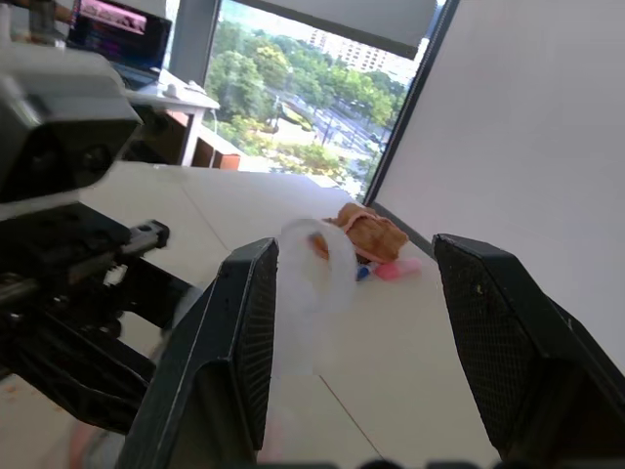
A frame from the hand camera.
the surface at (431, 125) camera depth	31 inches
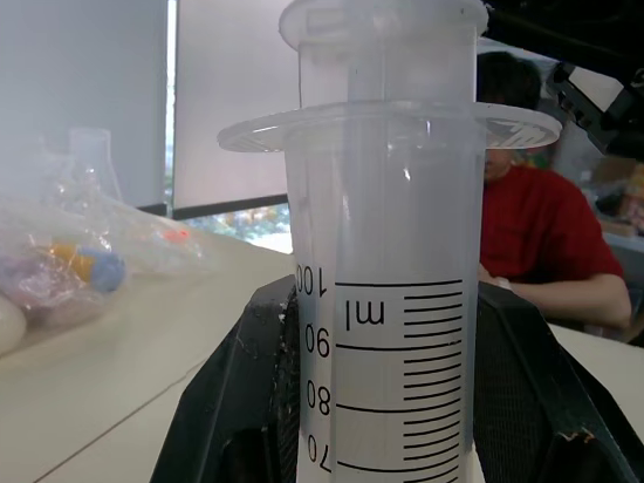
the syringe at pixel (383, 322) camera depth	3 inches
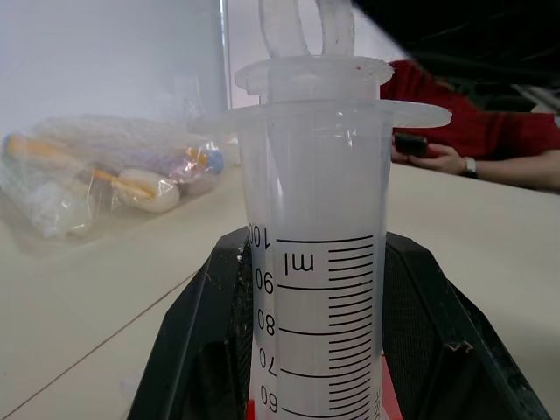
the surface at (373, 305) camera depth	3 inches
